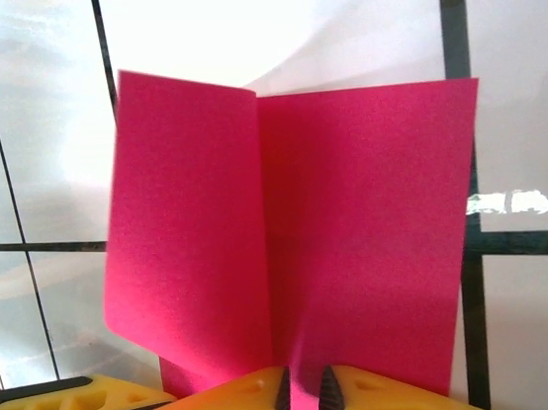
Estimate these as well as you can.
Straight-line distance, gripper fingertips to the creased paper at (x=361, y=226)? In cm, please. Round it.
Approximately 4 centimeters.
